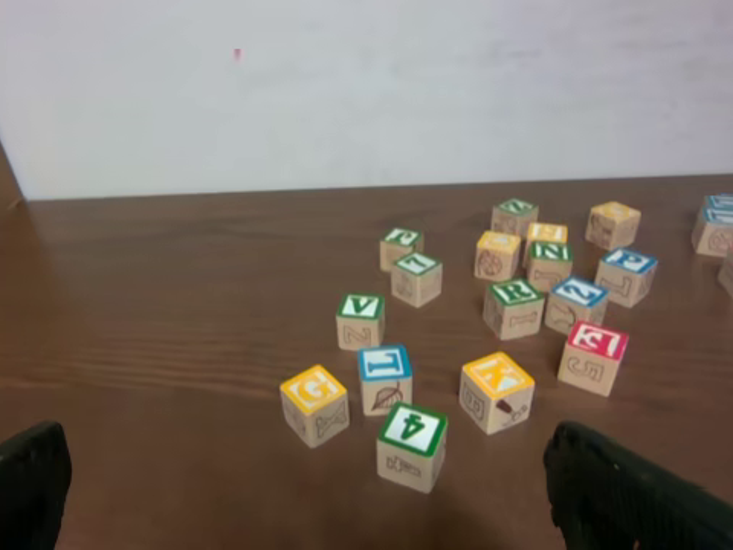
### Applying a synthetic depth-of-field filter focused right near the lens, which would lose less detail, the yellow-faced cube at column 498, row 246 or the butterfly cube at column 416, row 427?
(a) the butterfly cube
(b) the yellow-faced cube
(a)

### Does the butterfly cube at column 416, row 427 fall short of being as close to the camera as the yellow-faced cube at column 498, row 246?
(a) yes
(b) no
(b)

